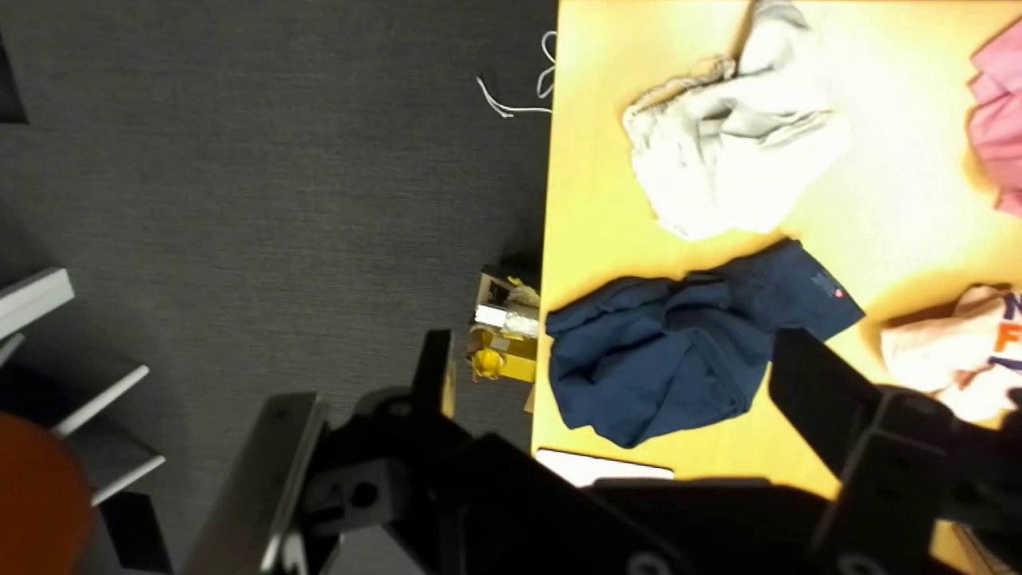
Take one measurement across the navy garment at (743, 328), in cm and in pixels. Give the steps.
Physical span ~ 37.7 cm
Endpoints: (551, 385), (850, 297)
Span in pixels = sqrt((850 - 551)**2 + (385 - 297)**2) = 312 px
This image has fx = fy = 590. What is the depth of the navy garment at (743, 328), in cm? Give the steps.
Distance = focal length * physical span / span in pixels = 590 * 37.7 / 312 = 71.3 cm
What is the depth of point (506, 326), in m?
1.356
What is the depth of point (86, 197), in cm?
169.9
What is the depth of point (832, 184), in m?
0.664
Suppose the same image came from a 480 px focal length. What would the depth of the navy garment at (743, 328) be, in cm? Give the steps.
Distance = focal length * physical span / span in pixels = 480 * 37.7 / 312 = 58.0 cm
